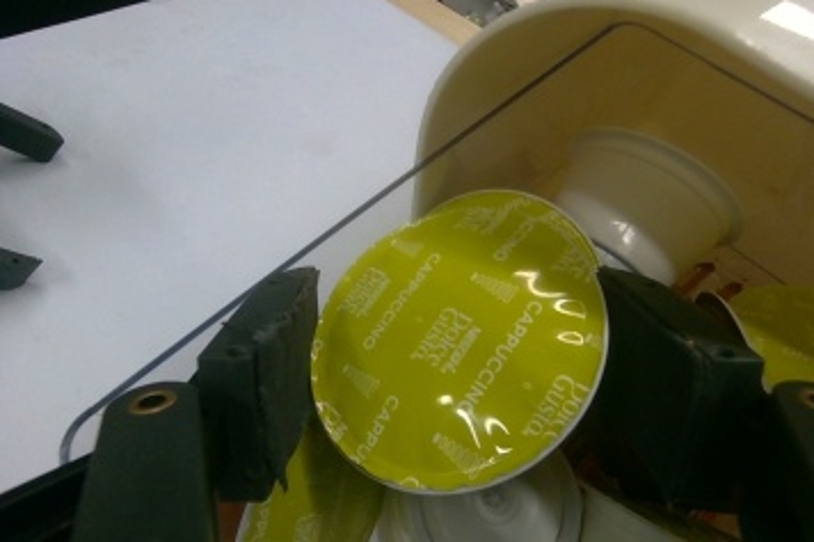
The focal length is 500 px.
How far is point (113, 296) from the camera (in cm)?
26.2
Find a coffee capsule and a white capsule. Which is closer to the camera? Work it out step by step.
Coffee capsule: at (458, 341), depth ≈ 8.5 cm
White capsule: at (643, 204), depth ≈ 12.6 cm
Compare the depths: 8.5 < 12.6
Closer to the camera: coffee capsule
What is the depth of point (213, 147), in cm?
33.5
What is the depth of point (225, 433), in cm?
7.0
